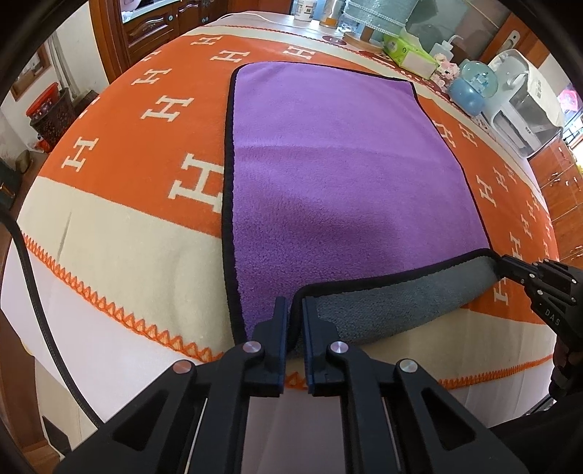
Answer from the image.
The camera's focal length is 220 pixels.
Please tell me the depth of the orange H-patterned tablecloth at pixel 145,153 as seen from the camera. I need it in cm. 15.8
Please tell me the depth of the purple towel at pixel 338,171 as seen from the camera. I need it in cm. 17.8
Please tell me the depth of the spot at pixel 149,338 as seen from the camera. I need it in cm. 11.6
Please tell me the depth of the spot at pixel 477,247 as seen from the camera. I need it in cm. 18.8
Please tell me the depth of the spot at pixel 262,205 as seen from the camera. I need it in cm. 15.5
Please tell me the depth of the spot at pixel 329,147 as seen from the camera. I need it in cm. 18.5
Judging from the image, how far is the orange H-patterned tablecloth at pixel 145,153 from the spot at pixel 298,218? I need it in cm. 15.0
